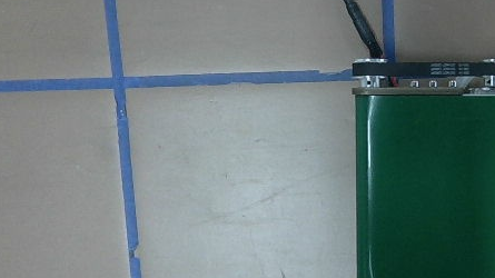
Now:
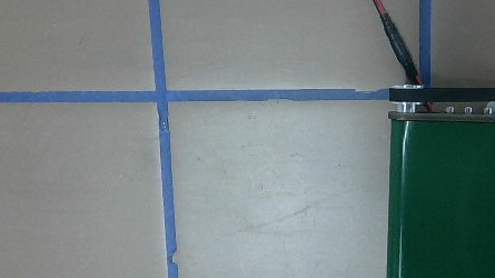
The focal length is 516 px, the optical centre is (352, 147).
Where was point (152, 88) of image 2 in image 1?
[109, 74]
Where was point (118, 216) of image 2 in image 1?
[75, 210]
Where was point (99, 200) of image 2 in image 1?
[55, 194]
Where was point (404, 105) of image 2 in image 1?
[367, 79]
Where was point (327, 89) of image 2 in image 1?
[291, 71]
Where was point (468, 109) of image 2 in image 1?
[433, 83]
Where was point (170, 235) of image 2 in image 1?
[131, 228]
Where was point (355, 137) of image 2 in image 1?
[321, 120]
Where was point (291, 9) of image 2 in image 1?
out of view
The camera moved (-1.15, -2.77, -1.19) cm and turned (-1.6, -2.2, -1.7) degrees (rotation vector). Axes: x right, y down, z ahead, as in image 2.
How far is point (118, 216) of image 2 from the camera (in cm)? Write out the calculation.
Same point in image 1: (75, 210)
Lens distortion: small
Without the rotation = (75, 210) rotated by (1.6, 2.2, 1.7) degrees = (99, 187)
Parallax in y = 187 - 216 = -29 px
Pixels from centre = 187 - 147 = 40 px
Depth = (focal length · move down - pixels from centre · move ahead) / parallax = (516 · (-2.77) - 40 · (-1.19)) / (-29) = (-1429.32 - (-47.6)) / (-29) = -1381.72 / (-29) = 47.6 cm
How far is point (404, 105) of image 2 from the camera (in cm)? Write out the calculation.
Same point in image 1: (367, 79)
Lens distortion: small
Without the rotation = (367, 79) rotated by (1.6, 2.2, 1.7) degrees = (389, 65)
Parallax in y = 65 - 105 = -40 px
Pixels from centre = 65 - 147 = -82 px
Depth = (focal length · move down - pixels from centre · move ahead) / parallax = (516 · (-2.77) - (-82) · (-1.19)) / (-40) = (-1429.32 - 97.58) / (-40) = -1526.9 / (-40) = 38.2 cm
